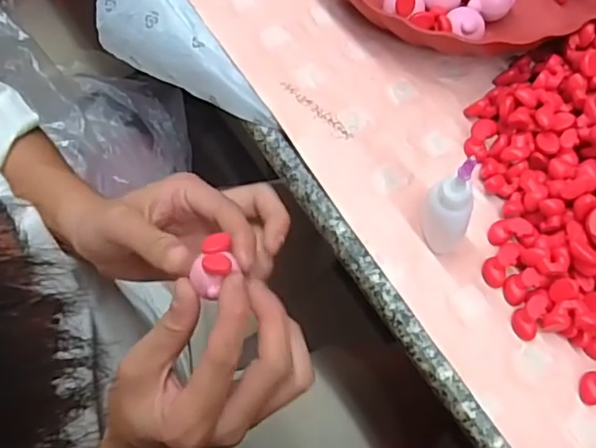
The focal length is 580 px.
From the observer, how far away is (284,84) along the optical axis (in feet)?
1.262

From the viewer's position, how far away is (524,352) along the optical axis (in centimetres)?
32.6

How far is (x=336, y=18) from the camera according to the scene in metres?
0.408

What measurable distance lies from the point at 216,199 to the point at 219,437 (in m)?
0.138

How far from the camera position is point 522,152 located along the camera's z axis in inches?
13.78

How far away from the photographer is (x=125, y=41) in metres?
0.414

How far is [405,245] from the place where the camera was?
349 millimetres

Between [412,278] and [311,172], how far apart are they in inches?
3.58

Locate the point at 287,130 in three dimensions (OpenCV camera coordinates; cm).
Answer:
(-0.7, -6.0, 37.2)

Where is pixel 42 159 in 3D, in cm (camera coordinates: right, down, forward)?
(-20.4, -5.4, 49.0)

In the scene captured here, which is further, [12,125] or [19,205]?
[12,125]

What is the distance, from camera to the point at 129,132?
3.373 feet

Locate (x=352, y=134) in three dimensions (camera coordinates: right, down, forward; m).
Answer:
(0.035, -0.058, 0.371)

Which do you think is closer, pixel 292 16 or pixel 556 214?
pixel 556 214

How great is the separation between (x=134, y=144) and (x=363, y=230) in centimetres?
75.9

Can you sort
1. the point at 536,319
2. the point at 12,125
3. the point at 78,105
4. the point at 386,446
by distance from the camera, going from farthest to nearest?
the point at 78,105
the point at 386,446
the point at 12,125
the point at 536,319

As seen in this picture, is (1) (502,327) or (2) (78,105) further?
(2) (78,105)

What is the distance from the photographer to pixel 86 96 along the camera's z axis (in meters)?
1.005

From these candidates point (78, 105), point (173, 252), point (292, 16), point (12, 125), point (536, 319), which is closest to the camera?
point (536, 319)

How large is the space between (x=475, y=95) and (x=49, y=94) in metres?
0.769

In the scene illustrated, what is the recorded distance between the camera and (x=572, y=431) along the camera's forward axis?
310mm

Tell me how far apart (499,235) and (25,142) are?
38.8cm

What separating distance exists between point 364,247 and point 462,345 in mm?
79
